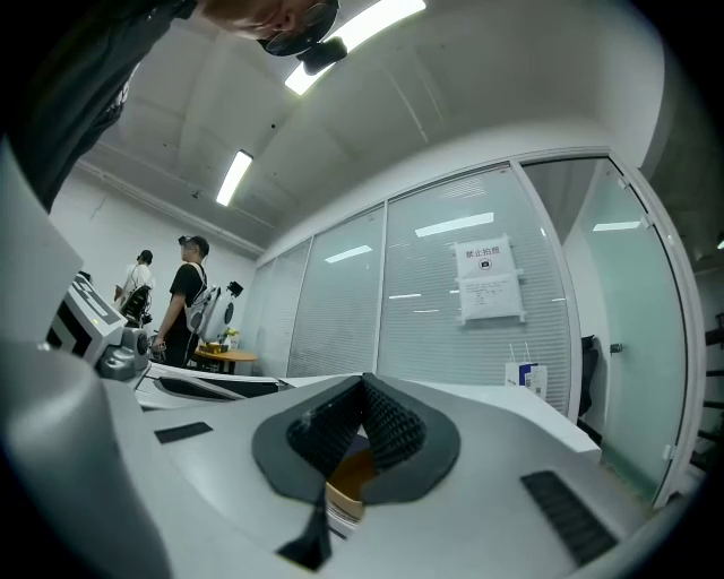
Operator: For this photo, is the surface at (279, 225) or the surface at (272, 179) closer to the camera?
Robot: The surface at (272, 179)
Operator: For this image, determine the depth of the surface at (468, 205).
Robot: 0.982 m
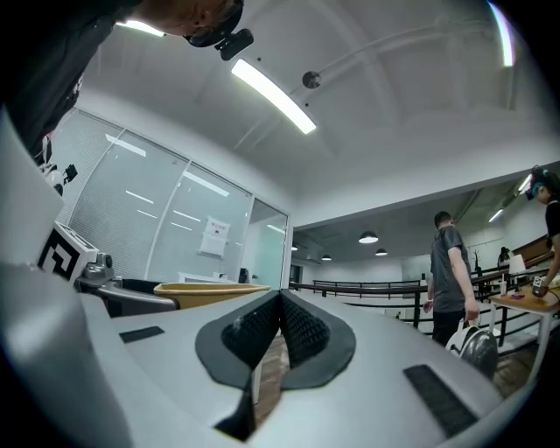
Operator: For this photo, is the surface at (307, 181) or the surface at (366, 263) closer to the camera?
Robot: The surface at (307, 181)
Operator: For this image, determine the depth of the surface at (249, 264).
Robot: 2.144 m
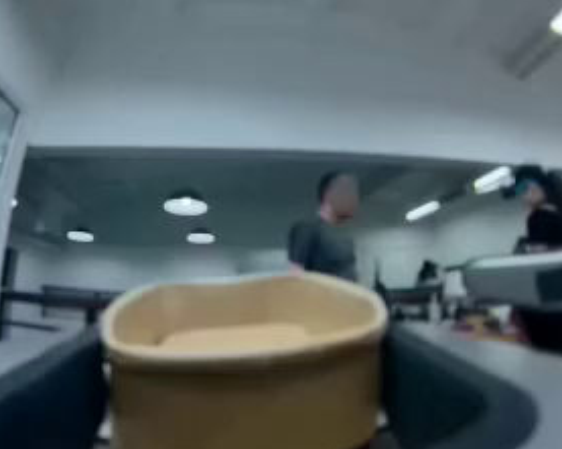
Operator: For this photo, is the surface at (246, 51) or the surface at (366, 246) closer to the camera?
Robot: The surface at (246, 51)
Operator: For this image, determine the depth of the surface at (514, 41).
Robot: 3.103 m
